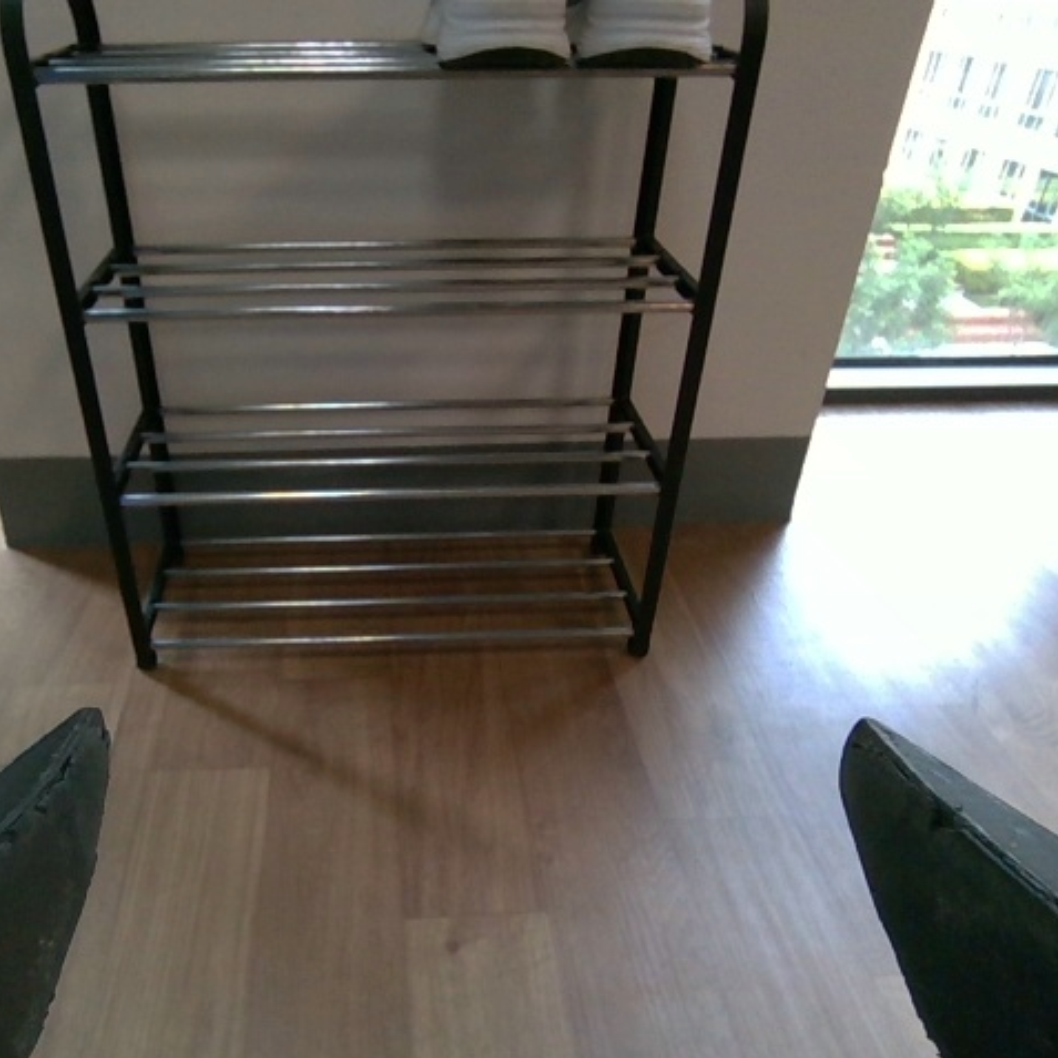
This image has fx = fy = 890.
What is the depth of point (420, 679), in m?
0.84
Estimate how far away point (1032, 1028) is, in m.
0.07
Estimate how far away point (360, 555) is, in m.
1.03
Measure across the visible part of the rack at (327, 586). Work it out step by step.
Physical size ≈ 51.0 cm
Edge pixels: (65, 333), (708, 333)
Apparent size = 708 - 65 = 643 px
